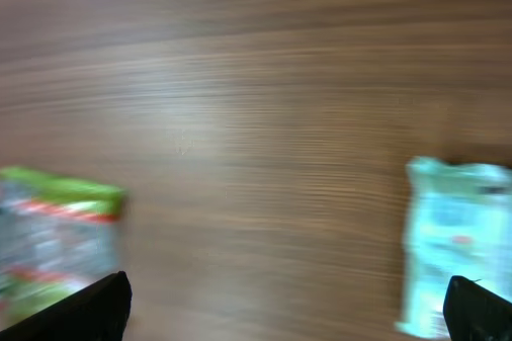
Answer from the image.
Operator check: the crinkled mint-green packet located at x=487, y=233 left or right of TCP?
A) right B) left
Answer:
A
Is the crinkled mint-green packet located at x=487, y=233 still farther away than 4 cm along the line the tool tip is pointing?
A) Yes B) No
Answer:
A
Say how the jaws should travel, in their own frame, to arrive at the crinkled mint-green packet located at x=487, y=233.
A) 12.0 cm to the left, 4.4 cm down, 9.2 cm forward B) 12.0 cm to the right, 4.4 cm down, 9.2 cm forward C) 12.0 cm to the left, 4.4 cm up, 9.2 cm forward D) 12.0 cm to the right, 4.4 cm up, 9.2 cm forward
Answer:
B
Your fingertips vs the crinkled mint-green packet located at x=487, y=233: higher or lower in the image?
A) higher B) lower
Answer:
B
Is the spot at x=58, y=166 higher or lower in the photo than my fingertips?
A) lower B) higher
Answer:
B
